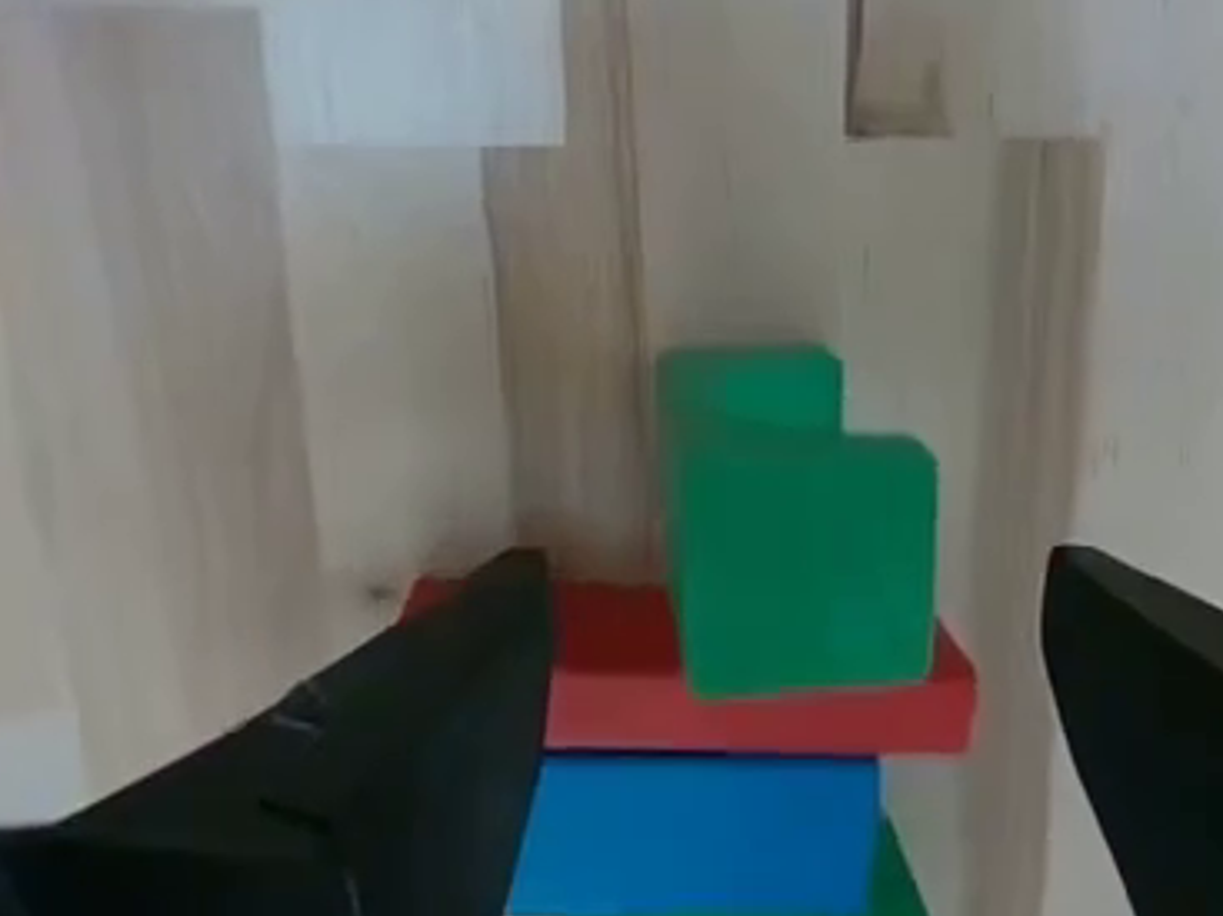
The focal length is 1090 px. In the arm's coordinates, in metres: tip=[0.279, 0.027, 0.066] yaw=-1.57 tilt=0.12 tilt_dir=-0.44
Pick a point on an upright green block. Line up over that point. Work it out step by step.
Upright green block: pixel (804, 537)
Where the gripper would land: (804, 543)
Error right in the picture ≈ 0.000 m
Error up in the picture ≈ 0.000 m
Picture right, in the arm's axes = (cos(yaw), sin(yaw)) = (cos(-1.57), sin(-1.57)) = (0.001, -1.000)
Picture up, in the arm's axes = (-sin(yaw), cos(yaw)) = (1.000, 0.001)
Move = error right · picture right + error up · picture up = 0.000 · (0.001, -1.000) + 0.000 · (1.000, 0.001) = (0.000, 0.000) m
Goal = tip + move = (0.279, 0.027) + (0.000, 0.000) = (0.279, 0.027) m
Distance to move = √(0.000² + 0.000²) = 0.000 m
Lined up before the move (within 0.02 m)? 0.000 < 0.02, so yes
